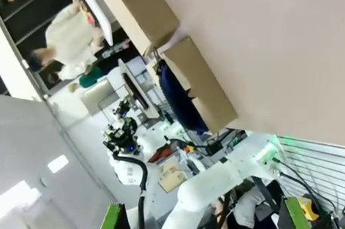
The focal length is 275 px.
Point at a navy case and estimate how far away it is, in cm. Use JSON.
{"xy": [175, 100], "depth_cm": 68.6}
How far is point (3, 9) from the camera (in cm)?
502.0
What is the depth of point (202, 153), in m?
2.504
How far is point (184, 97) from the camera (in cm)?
69.6
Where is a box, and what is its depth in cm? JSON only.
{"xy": [206, 84], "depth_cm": 66.0}
